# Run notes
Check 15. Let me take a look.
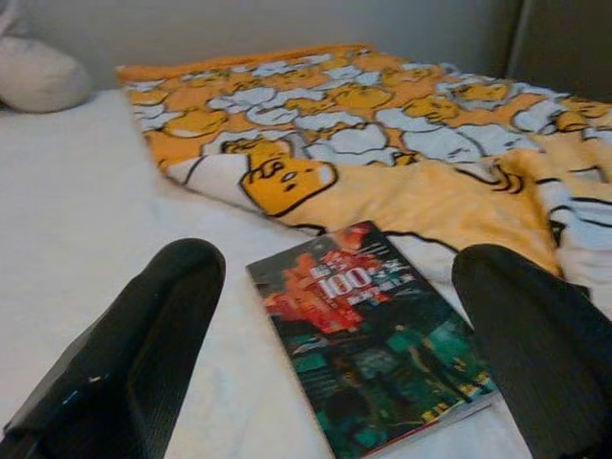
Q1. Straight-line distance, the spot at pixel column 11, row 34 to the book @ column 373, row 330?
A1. About 983 millimeters

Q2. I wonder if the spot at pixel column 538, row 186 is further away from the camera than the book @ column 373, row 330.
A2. Yes

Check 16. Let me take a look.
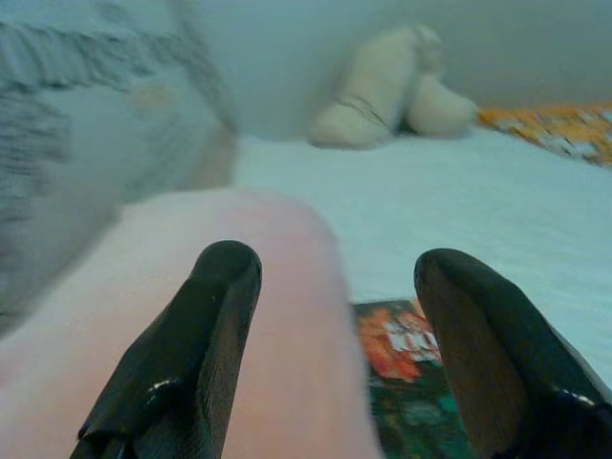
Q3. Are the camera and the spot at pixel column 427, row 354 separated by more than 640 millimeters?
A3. No

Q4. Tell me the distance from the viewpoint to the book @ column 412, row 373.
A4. About 331 millimeters

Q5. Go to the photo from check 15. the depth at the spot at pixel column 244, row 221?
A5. About 454 millimeters

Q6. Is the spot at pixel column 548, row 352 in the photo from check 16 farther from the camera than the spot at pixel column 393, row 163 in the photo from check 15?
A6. No

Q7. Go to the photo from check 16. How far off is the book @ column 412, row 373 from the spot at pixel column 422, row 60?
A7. About 926 millimeters

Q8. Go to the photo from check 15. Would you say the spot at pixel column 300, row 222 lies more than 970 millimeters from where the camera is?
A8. No

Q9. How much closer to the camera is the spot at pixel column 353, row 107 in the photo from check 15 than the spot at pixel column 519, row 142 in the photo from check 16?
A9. 223 millimeters

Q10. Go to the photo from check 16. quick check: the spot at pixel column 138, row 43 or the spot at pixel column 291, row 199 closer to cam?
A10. The spot at pixel column 291, row 199

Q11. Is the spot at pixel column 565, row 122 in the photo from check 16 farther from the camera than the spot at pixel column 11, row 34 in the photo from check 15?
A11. Yes

